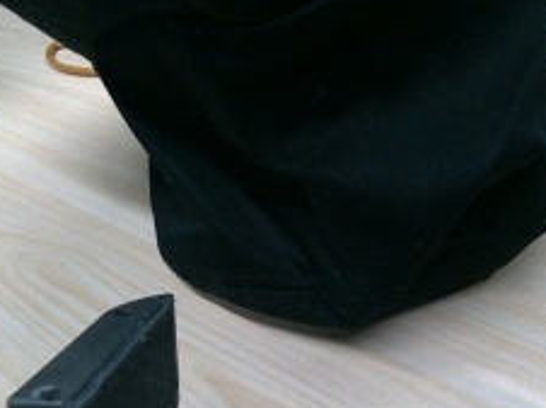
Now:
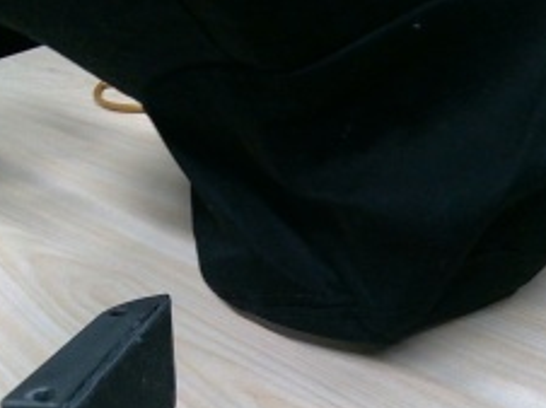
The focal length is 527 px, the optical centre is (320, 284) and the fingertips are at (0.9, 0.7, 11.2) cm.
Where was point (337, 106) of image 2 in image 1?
[307, 70]
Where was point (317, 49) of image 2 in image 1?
[285, 4]
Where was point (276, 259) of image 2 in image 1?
[239, 237]
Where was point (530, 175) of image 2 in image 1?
[514, 150]
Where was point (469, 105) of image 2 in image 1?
[453, 73]
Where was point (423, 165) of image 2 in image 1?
[402, 138]
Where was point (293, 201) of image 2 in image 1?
[258, 174]
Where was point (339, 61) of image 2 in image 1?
[310, 18]
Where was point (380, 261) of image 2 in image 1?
[352, 242]
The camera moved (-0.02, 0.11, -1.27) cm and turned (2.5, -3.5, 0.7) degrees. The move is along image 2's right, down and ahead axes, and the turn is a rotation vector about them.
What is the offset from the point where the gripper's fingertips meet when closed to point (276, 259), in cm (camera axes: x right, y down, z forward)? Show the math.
Same point in image 1: (239, 237)
Lens distortion: small
Without the rotation = (239, 237) rotated by (-2.5, 3.5, -0.7) degrees = (271, 261)
Parallax in x = 271 - 276 = -5 px, too small to triangulate
Estimated depth: about 18.3 cm
Right of the camera = (x - centre x) * depth / focal length = (276 - 320) * 18.3 / 527 = -1.5 cm
Down from the camera = (y - centre y) * depth / focal length = (259 - 284) * 18.3 / 527 = -0.9 cm
From the fingertips = (right, down, depth) - fingertips = (-1.5, -0.9, 18.3) - (0.9, 0.7, 11.2) = (-2.4, -1.6, 7.1) cm
Between the fingers? no
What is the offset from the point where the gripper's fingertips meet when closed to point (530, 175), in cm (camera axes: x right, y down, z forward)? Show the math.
Same point in image 1: (514, 150)
Lens distortion: small
Without the rotation = (514, 150) rotated by (-2.5, 3.5, -0.7) degrees = (548, 169)
Parallax in x = 548 - 530 = 18 px
Pixels from centre = 548 - 320 = 228 px
Depth = (focal length * move right - pixels from centre * move ahead) / parallax = (527 * (-0.02) - 228 * (-1.27)) / 18 = (-10.54 - (-289.56)) / 18 = 279.02 / 18 = 15.5 cm
Right of the camera = (x - centre x) * depth / focal length = (530 - 320) * 15.5 / 527 = 6.2 cm
Down from the camera = (y - centre y) * depth / focal length = (175 - 284) * 15.5 / 527 = -3.2 cm
From the fingertips = (right, down, depth) - fingertips = (6.2, -3.2, 15.5) - (0.9, 0.7, 11.2) = (5.3, -3.9, 4.3) cm
Between the fingers? no
